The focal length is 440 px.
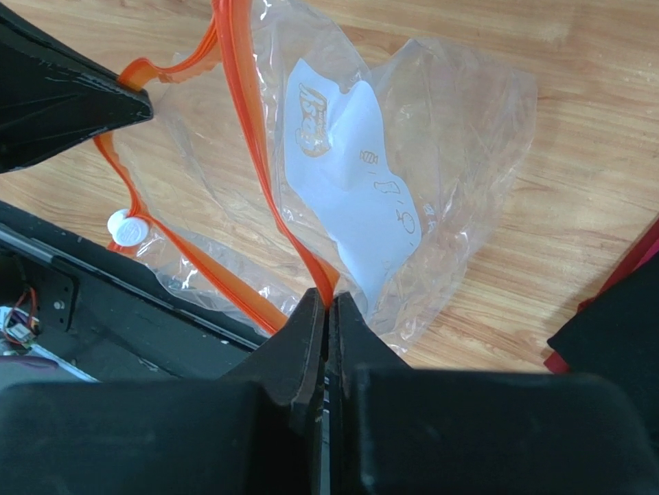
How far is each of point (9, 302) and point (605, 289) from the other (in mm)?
616

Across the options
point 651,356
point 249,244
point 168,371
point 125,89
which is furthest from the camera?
point 168,371

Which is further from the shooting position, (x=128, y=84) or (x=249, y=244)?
(x=249, y=244)

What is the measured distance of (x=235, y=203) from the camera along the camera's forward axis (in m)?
0.427

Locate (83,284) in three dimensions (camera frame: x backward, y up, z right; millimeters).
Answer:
(-511, -44, -287)

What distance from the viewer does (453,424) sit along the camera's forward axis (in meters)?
0.032

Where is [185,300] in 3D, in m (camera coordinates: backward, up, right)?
(-0.466, -0.056, -0.152)

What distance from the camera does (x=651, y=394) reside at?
28.4 cm

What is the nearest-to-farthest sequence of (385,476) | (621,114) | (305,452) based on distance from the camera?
1. (385,476)
2. (305,452)
3. (621,114)

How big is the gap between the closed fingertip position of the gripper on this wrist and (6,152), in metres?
0.176

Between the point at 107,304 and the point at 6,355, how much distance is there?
0.193 meters

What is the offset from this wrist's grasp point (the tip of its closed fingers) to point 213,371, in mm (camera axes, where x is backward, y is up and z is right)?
(-306, -111, -118)

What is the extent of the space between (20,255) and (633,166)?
63.8 cm

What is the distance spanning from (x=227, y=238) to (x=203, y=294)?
66mm

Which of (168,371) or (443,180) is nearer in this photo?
(443,180)

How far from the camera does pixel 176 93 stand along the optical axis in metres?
0.437

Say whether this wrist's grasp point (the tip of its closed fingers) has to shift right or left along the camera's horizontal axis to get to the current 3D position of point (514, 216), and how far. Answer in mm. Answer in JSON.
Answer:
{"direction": "right", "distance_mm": 143}

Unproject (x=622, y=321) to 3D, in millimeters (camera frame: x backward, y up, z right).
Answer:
(-290, -48, 193)

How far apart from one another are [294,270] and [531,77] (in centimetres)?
24.7

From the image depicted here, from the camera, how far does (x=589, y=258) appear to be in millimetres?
322

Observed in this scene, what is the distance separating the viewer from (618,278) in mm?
308

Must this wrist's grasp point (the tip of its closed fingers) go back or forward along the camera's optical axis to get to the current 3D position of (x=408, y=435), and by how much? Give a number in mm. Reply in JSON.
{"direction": "back", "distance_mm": 118}

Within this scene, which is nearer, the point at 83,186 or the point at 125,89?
the point at 125,89

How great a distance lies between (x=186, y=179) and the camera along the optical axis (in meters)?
0.445

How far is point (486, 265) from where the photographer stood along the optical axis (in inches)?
13.75

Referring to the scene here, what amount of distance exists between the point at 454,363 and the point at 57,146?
31.8 centimetres

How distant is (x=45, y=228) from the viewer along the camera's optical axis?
532 millimetres
